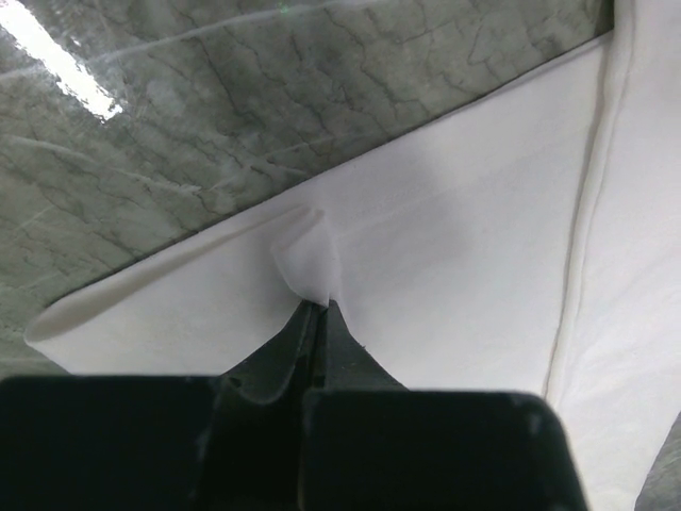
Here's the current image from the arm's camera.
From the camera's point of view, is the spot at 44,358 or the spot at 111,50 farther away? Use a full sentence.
Out of the spot at 111,50 and the spot at 44,358, the one further from the camera is the spot at 44,358.
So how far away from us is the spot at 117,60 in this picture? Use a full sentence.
The camera is separated from the spot at 117,60 by 97 mm.
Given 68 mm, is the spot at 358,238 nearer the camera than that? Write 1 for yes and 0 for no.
0
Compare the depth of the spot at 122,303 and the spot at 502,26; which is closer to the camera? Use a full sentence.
Of the two, the spot at 122,303 and the spot at 502,26, the one nearest the camera is the spot at 502,26.
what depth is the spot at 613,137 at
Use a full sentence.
By my estimate, the spot at 613,137 is 142 mm from the camera.
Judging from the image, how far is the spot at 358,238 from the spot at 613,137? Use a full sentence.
Taking depth into account, the spot at 358,238 and the spot at 613,137 are 95 mm apart.
